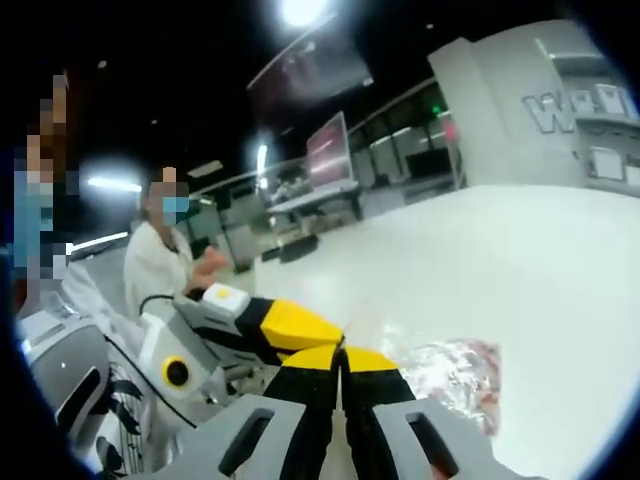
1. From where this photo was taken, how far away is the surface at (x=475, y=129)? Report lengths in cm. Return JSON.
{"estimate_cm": 206.0}
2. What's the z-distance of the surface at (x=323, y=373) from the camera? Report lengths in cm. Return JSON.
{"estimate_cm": 8.1}
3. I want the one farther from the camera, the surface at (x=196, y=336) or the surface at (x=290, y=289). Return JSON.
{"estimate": "surface at (x=290, y=289)"}
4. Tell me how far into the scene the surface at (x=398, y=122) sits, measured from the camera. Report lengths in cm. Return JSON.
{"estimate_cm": 339.8}
